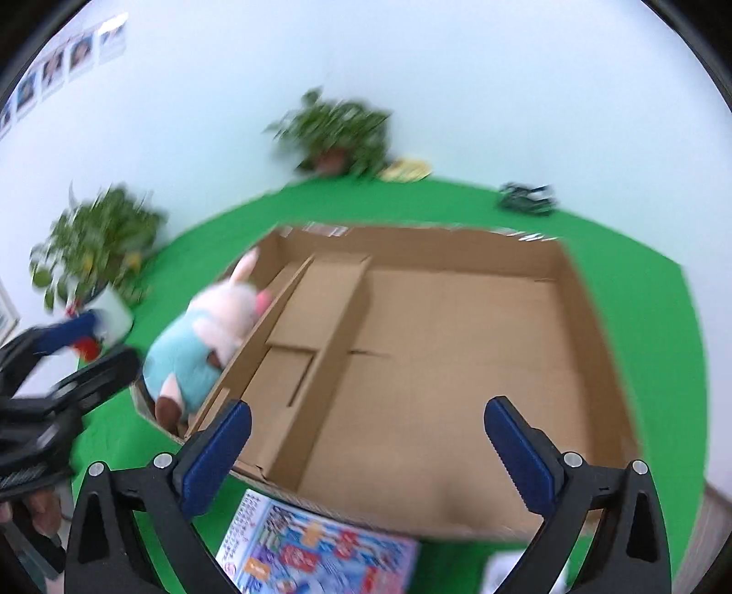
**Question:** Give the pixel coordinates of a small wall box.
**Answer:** I can't answer that: there isn't a small wall box in the photo.

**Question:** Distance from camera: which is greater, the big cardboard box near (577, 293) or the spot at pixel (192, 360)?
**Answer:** The big cardboard box near (577, 293).

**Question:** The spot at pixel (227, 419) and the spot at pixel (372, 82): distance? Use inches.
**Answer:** I'd say 47.3 in.

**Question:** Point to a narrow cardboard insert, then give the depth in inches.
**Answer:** (316, 315), 12.0 in

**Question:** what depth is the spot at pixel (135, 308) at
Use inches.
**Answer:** I'd estimate 21.1 in.

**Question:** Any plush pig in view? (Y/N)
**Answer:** Y

